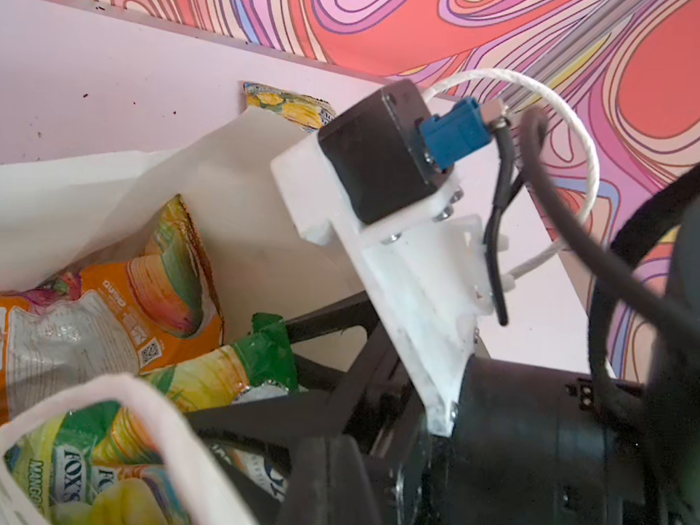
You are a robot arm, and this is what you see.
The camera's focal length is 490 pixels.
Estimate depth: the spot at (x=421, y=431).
14.7 centimetres.
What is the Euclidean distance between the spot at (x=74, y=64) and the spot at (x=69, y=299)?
32.2 centimetres.
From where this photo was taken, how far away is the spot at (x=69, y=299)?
25.5 centimetres.
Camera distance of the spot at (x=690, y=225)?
9.6 centimetres.
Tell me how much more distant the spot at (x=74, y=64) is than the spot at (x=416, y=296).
30.7 centimetres.
